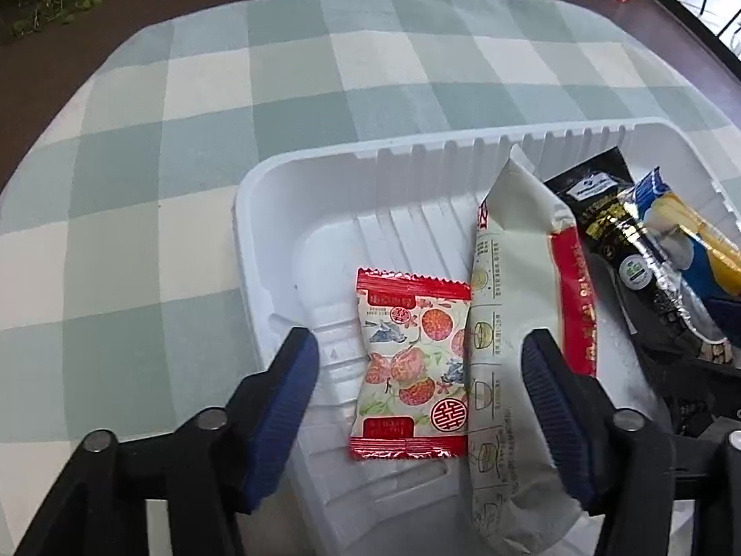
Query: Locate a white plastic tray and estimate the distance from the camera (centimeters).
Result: (270, 231), 15.6cm
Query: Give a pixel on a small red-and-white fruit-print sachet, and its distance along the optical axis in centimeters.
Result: (412, 363), 14.7cm
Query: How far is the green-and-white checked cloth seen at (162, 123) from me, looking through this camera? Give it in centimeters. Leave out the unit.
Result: 19.8
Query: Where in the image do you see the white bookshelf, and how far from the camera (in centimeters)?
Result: no white bookshelf in view
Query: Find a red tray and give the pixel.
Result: no red tray visible
